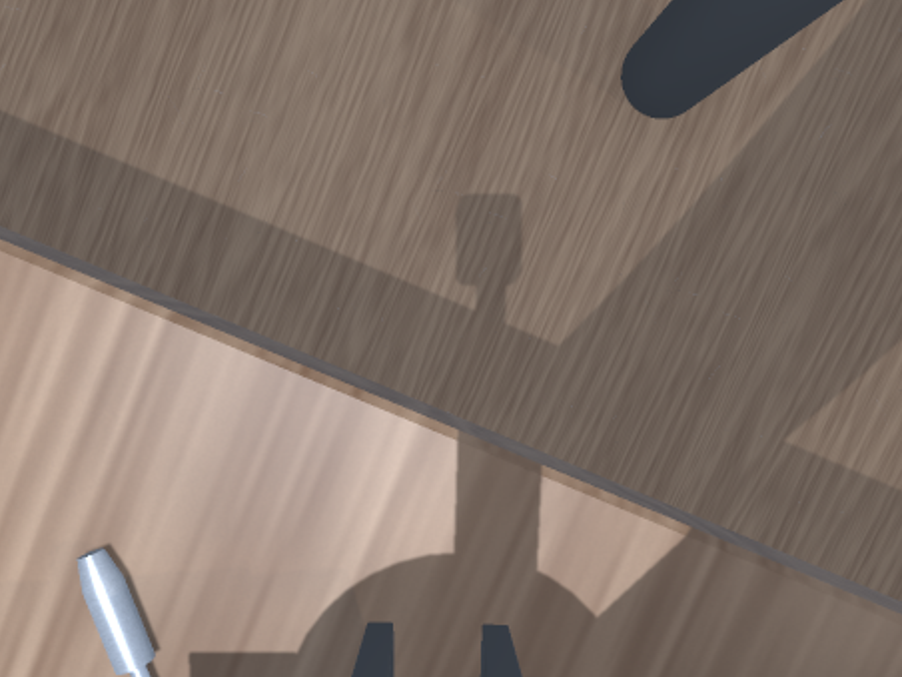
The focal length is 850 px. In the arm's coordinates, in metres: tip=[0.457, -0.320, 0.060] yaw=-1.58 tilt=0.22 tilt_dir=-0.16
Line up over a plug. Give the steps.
Plug: at (120, 626)
Going straight down, the gripper lands at: (433, 630)
Offset right in the image ≈ -0.064 m
Offset up in the image ≈ 0.003 m
Image right, in the arm's axes = (cos(yaw), sin(yaw)) = (cos(-1.58), sin(-1.58)) = (-0.009, -1.000)
Image up, in the arm's axes = (-sin(yaw), cos(yaw)) = (1.000, -0.009)
Move = offset right × image right + offset up × image up = -0.064 × (-0.009, -1.000) + 0.003 × (1.000, -0.009) = (0.004, 0.064) m
New position = tip + move = (0.457, -0.320) + (0.004, 0.064) = (0.461, -0.256) m
Distance to move = √(0.004² + 0.064²) = 0.064 m
Already lined up (within 0.02 m)? 0.064 ≥ 0.02, so no
